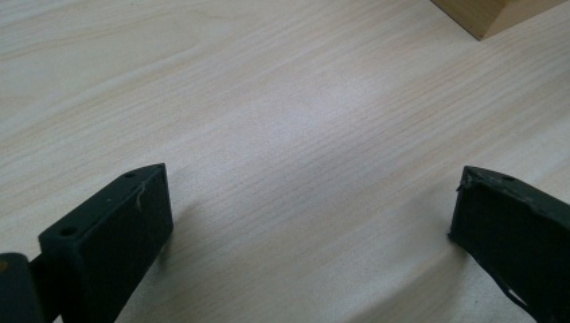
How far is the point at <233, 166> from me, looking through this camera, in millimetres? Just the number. 108
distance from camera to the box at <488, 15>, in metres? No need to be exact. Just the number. 0.12
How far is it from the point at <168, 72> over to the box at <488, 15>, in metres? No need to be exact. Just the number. 0.14
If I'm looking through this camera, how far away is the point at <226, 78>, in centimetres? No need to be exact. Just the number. 13
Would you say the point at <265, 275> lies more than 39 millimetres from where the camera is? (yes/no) yes
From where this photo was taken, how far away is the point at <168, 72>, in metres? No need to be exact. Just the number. 0.13
